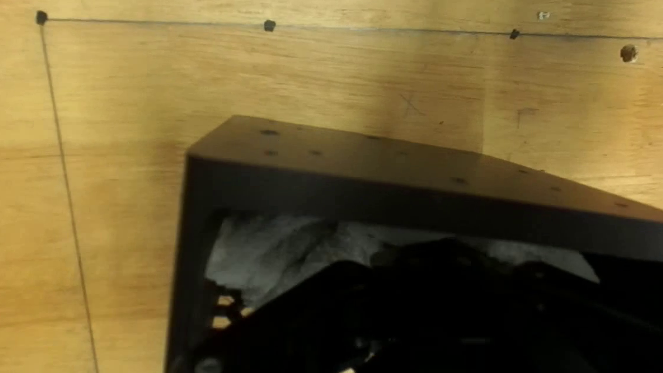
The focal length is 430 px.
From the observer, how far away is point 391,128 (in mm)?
228

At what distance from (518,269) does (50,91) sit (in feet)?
0.698

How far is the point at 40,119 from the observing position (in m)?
0.205

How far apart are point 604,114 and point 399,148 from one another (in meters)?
0.138

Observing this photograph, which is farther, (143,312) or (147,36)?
(143,312)

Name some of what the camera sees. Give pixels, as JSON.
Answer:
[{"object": "towel", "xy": [259, 258]}]

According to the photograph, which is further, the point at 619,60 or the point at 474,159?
the point at 619,60

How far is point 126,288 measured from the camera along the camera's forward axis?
230 mm

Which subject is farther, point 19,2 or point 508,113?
point 508,113

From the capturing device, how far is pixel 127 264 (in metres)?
0.227

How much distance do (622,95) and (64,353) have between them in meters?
0.338

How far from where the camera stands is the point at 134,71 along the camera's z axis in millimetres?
206

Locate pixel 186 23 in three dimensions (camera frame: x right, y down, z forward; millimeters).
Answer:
(-68, -77, 204)

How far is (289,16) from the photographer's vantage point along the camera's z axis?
20.9cm

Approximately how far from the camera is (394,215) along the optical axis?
0.353 ft

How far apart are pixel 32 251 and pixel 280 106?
0.474 ft

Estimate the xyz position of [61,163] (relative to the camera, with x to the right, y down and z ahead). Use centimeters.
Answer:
(-13.1, -1.1, 21.1)

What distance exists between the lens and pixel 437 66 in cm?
22.4
